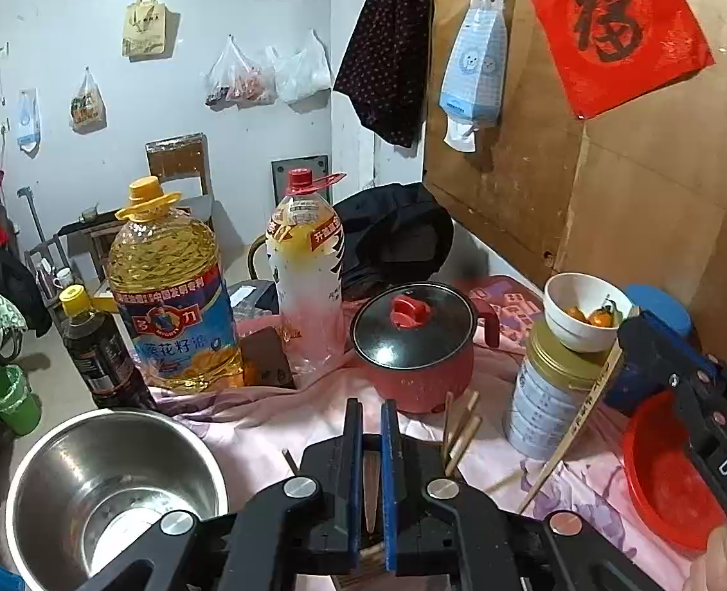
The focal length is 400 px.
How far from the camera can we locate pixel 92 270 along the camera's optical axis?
2.20 metres

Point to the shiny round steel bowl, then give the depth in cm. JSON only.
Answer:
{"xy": [113, 491], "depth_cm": 39.7}

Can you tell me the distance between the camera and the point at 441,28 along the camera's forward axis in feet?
3.17

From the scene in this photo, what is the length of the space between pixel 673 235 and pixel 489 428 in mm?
434

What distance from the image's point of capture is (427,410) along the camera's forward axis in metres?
0.54

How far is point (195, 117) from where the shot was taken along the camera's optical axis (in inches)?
80.42

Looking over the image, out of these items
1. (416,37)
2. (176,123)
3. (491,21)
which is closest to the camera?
(491,21)

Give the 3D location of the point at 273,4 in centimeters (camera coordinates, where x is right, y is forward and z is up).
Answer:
(-53.0, 180.9, 169.9)

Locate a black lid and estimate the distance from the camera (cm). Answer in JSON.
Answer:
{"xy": [415, 350], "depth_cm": 48.5}

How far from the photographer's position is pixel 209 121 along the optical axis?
2.10 meters

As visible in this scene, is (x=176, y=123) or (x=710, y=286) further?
(x=176, y=123)

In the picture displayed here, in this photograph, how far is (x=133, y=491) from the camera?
16.12 inches

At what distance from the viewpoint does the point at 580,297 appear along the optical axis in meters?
0.45

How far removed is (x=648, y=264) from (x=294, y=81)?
2.12 m

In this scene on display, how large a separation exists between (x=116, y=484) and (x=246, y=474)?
183mm

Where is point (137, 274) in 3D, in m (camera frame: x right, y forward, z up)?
(-0.285, 0.443, 0.029)

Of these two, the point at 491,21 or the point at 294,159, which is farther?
the point at 294,159

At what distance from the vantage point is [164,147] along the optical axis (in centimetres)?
205.0

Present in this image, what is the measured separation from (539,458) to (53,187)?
9.115 feet
